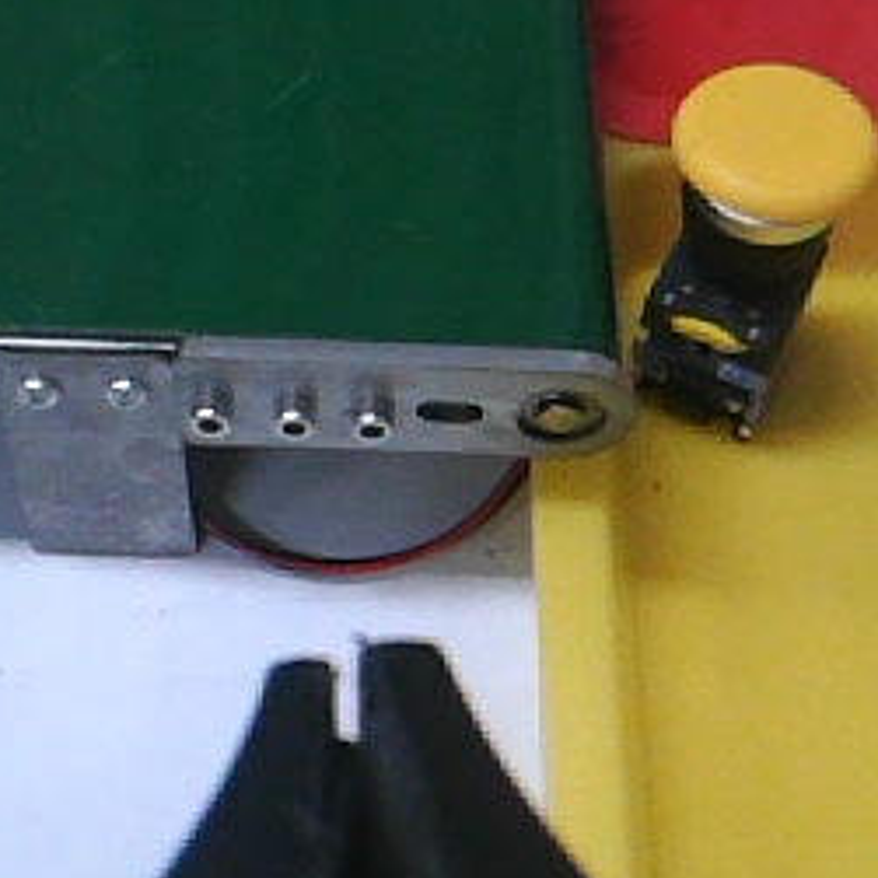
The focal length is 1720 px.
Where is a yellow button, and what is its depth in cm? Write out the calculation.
Pixel: (774, 138)
Edge pixels: (683, 106), (868, 180)
Size in the image = sqrt((868 - 683)^2 + (180 - 106)^2) = 199 px
Real size ≈ 3.6 cm
Distance from the camera = focal length * real size / size in the image = 1720 * 3.6 / 199 = 31.1 cm
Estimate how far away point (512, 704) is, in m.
0.334
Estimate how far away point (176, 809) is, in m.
0.321
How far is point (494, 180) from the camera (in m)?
0.322
